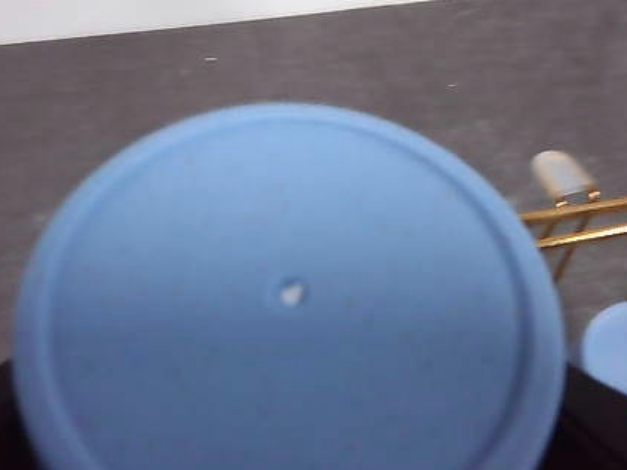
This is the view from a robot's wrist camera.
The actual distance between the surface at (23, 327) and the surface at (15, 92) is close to 52.9 centimeters.
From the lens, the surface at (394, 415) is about 6.4 centimeters away.
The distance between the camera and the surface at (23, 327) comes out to 6.8 centimeters.
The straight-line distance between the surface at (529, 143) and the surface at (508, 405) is 50.1 centimeters.
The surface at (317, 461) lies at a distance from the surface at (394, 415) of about 0.9 centimeters.
